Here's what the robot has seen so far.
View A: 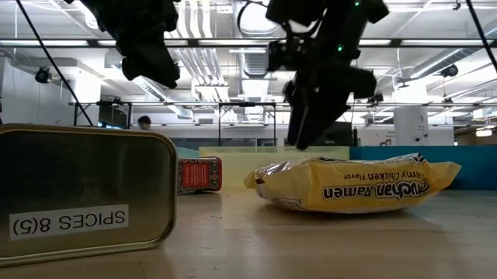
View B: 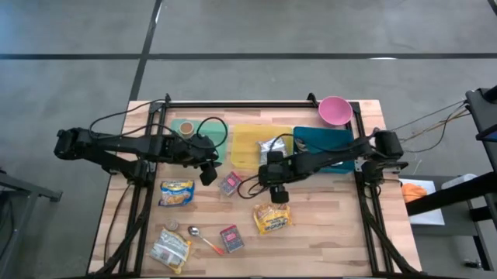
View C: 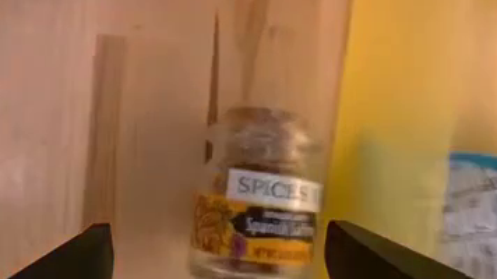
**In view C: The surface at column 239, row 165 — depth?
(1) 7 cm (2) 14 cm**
2

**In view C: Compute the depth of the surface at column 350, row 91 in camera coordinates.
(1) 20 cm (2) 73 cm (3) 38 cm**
1

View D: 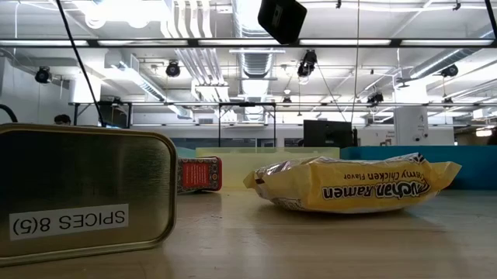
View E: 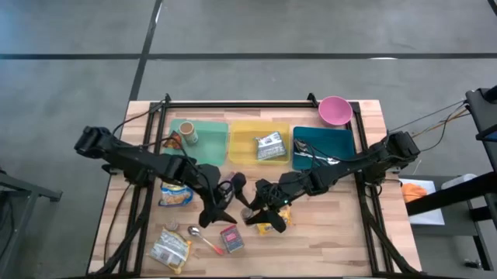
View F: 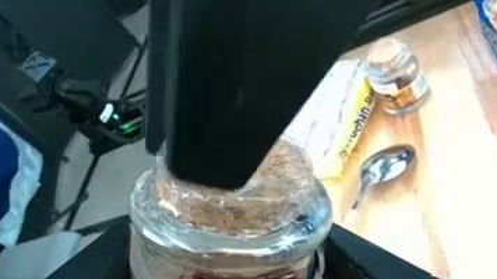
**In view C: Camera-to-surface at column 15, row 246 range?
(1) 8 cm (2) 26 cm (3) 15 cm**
3

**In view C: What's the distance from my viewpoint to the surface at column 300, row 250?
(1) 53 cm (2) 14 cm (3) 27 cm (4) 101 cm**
2

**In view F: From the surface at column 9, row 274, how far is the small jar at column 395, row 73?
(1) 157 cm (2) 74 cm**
2

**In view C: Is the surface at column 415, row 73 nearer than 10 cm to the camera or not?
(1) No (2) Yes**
1

